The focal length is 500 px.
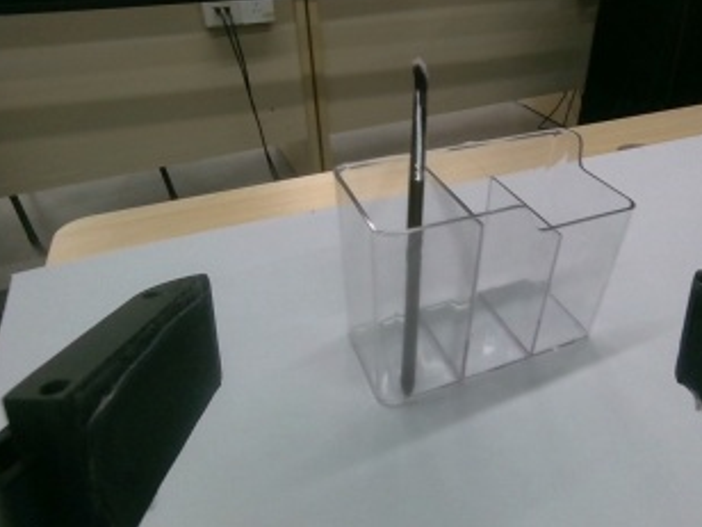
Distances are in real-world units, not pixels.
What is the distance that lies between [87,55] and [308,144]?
601 mm

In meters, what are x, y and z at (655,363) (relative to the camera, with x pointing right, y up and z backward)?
(0.163, -0.054, -0.248)

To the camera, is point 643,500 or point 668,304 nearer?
point 643,500

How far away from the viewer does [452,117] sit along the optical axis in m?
2.033

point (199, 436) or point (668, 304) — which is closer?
point (199, 436)

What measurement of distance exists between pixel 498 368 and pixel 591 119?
1.394 metres

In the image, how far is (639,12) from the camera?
119.3cm

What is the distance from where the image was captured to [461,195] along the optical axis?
246 mm

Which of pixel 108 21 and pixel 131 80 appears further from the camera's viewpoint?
pixel 131 80

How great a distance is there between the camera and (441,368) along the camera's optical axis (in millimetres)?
234

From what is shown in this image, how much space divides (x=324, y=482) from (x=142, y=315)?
163 mm

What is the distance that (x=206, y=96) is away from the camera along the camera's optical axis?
53.28 inches

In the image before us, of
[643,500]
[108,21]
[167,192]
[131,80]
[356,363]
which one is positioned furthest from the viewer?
[167,192]

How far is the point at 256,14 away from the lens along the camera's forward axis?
4.196ft

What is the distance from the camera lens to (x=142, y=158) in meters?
1.388

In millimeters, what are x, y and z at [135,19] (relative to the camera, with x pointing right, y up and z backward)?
(-501, 573, -1206)

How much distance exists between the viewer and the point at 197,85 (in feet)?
4.364

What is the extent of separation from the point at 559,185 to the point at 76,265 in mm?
310

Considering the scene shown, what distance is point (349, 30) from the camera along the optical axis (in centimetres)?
140.9

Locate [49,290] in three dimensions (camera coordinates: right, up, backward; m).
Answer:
(-0.188, -0.017, -0.329)

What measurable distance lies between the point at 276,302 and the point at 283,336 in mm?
29

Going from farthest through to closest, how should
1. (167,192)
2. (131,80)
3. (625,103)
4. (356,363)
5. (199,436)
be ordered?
(167,192) > (625,103) > (131,80) > (356,363) > (199,436)

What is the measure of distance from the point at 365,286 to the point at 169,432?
5.43 inches
